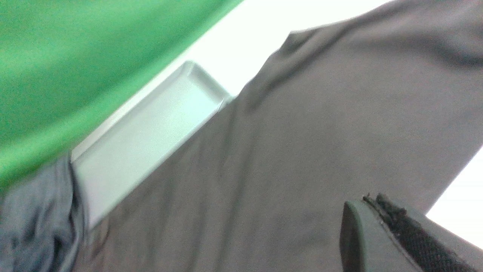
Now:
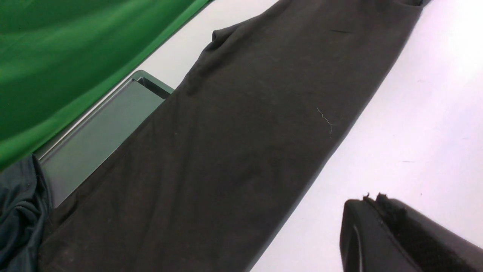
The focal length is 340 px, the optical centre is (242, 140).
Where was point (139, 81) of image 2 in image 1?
[188, 76]
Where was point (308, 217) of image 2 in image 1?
out of view
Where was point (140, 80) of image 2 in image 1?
[190, 73]
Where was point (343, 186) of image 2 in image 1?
hidden
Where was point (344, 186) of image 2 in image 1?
hidden
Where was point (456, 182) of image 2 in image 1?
out of view
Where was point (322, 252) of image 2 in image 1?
out of view
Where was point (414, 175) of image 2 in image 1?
out of view
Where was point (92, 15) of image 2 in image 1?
out of view
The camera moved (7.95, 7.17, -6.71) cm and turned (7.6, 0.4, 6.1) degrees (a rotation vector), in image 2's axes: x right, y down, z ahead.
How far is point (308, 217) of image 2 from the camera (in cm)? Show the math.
Match in image 1: out of view, so can't triangulate
Estimated depth: about 36.5 cm
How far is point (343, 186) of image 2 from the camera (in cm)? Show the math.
Match in image 1: hidden, so can't triangulate
Estimated depth: about 37.3 cm
